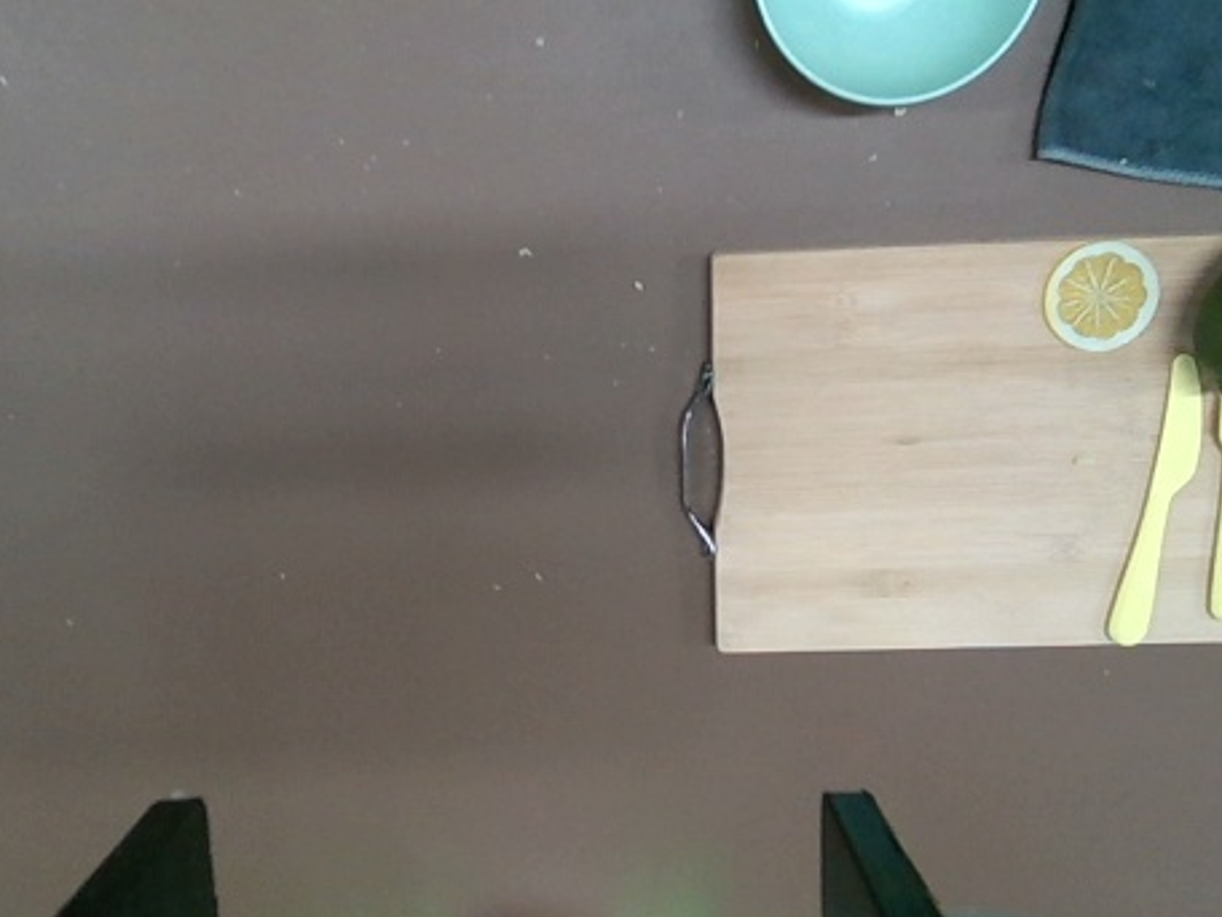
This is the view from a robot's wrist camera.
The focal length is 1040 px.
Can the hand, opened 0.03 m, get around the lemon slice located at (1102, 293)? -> Nope.
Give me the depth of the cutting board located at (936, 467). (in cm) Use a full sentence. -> In this image, the depth of the cutting board located at (936, 467) is roughly 58.0 cm.
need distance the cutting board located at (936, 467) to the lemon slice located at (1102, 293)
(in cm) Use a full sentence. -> A straight line from the cutting board located at (936, 467) to the lemon slice located at (1102, 293) would be 12.6 cm long.
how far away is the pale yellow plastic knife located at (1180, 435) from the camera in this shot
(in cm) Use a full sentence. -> The pale yellow plastic knife located at (1180, 435) lies at roughly 56.5 cm from the camera.
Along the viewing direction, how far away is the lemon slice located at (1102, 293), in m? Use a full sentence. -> The lemon slice located at (1102, 293) is at a depth of 0.544 m.
